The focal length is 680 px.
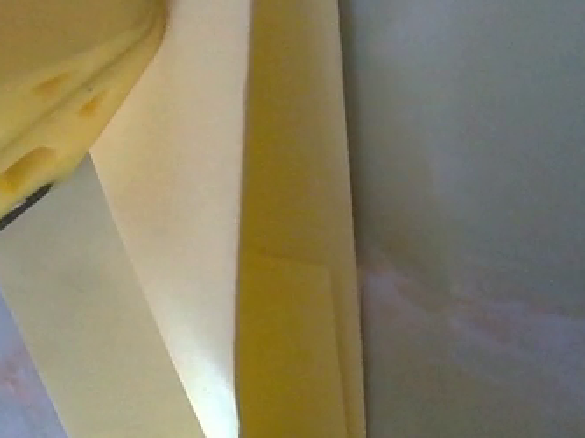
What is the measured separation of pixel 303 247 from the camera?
0.258ft

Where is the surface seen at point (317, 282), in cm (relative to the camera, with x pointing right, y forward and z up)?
(0.3, 7.8, -0.7)

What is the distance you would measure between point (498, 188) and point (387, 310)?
0.061ft

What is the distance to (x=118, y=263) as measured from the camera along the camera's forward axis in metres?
0.113

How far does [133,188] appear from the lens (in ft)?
0.314

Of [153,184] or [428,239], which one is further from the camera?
[153,184]

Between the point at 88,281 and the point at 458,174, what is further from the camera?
the point at 88,281

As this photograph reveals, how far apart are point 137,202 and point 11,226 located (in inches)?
2.41

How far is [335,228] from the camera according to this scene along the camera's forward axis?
0.076 metres

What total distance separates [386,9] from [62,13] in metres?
0.032

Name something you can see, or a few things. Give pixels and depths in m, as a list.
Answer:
- paper [291,183]: 0.078 m

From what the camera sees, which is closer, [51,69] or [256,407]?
[51,69]

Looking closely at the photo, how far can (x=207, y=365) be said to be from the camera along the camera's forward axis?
0.095 meters

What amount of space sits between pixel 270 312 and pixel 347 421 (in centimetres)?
1.6

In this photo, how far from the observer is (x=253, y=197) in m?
0.082

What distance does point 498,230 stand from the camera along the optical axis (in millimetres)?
63

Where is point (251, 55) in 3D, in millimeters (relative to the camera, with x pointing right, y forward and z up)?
(-5, 77, 18)

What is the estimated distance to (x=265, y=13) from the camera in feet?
0.246
